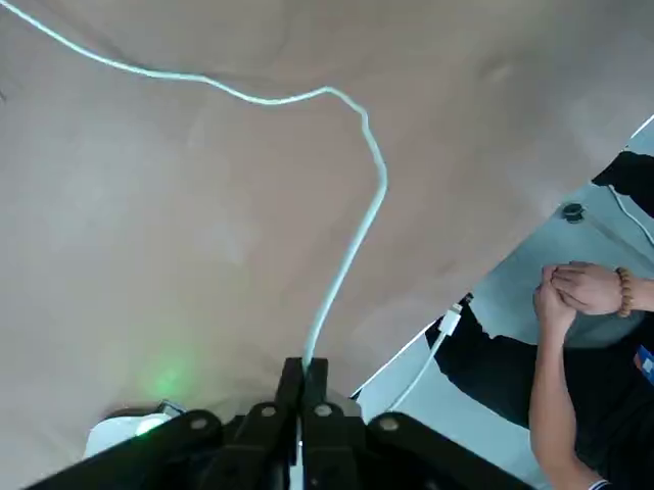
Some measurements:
Query: How far is the spot at column 622, row 395 beyond the spot at column 324, row 430 as seen from the camera? Don't use digits.
Result: twenty-nine inches
Query: Give the depth of the spot at column 563, row 19 relative to the camera. Don't use digits.
Result: thirteen inches
Query: Give the depth of the spot at column 126, row 223 relative to the camera. Don't use digits.
Result: seventeen inches
Query: Please give distance of the spot at column 339, row 145 from the spot at column 324, row 430. Don't use digits.
Result: thirteen inches
Query: Give me the range from the camera to the spot at column 339, row 145. Don't use digits.
Result: fifteen inches
